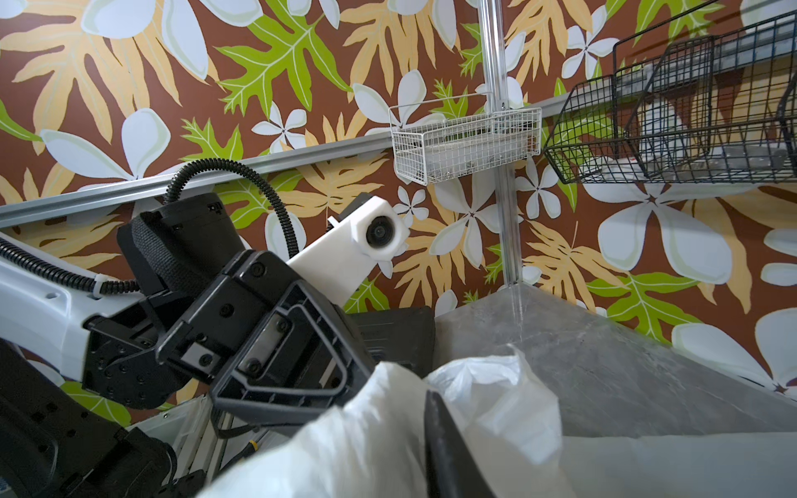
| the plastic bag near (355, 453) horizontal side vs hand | left |
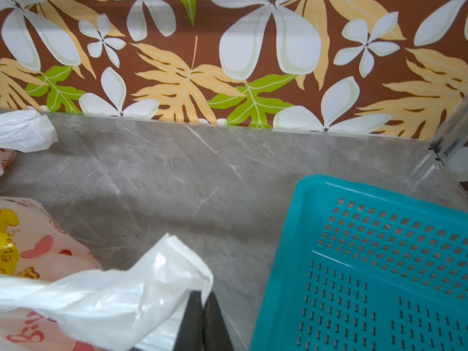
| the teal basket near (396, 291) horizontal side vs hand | right |
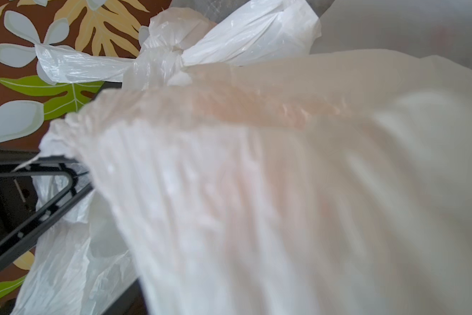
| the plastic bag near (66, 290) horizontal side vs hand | left |
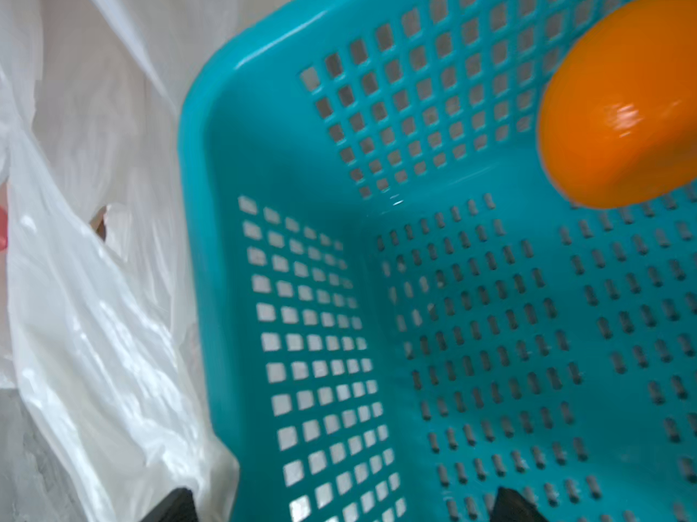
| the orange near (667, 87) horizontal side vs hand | right |
